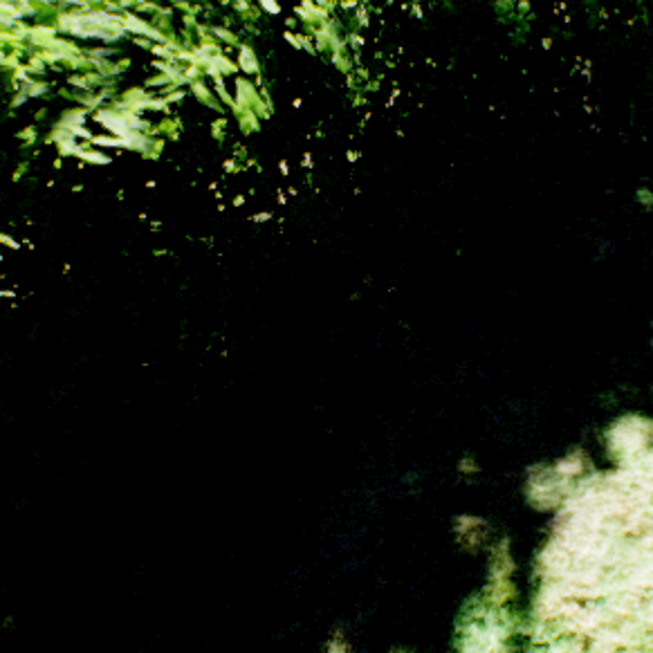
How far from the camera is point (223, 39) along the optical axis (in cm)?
319

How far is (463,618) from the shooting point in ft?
11.1

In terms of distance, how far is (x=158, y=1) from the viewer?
344cm

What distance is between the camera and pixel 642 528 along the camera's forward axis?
3513mm

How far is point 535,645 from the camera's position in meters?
3.27

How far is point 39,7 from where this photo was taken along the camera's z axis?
297cm

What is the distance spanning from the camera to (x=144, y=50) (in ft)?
11.0

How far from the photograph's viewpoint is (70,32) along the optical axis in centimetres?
340
